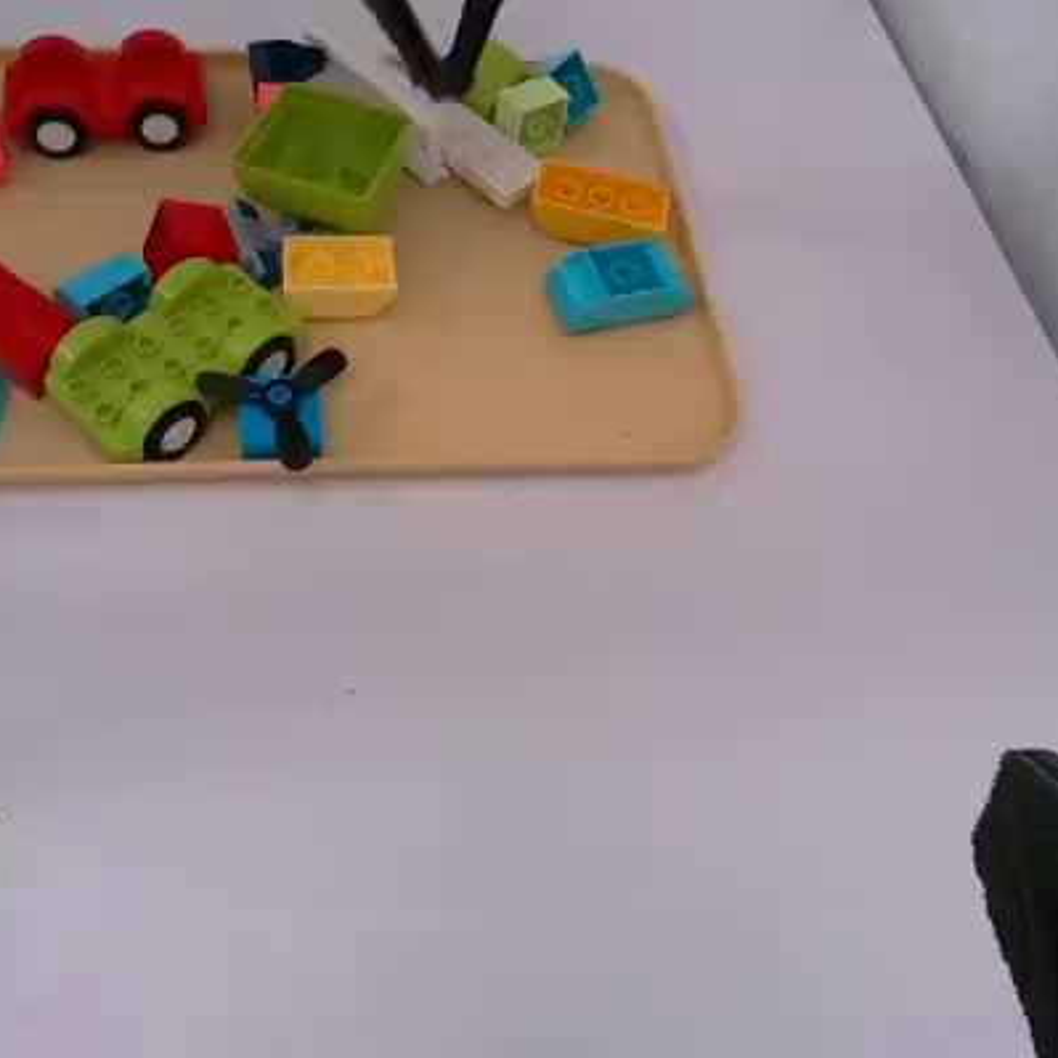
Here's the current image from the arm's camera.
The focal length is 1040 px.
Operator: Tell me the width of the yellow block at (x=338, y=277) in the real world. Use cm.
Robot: 4.8 centimeters
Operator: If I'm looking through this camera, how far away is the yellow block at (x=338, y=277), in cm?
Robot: 45.3 centimeters.
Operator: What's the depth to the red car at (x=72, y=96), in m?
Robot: The depth is 0.489 meters.
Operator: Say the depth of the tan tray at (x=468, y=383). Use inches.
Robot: Close to 17.9 inches.
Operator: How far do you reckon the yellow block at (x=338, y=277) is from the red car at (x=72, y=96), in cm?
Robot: Roughly 16.4 centimeters.
